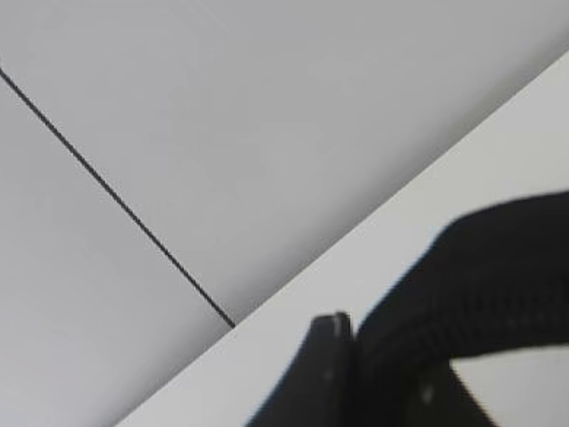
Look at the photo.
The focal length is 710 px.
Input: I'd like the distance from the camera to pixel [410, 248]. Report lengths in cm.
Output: 45.1 cm
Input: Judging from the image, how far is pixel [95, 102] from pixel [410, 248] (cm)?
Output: 21.4 cm
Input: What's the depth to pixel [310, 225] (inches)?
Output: 20.9 in
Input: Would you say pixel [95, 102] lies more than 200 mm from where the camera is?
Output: yes
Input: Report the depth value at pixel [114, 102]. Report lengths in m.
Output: 0.452 m
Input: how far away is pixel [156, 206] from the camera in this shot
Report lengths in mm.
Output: 487 mm
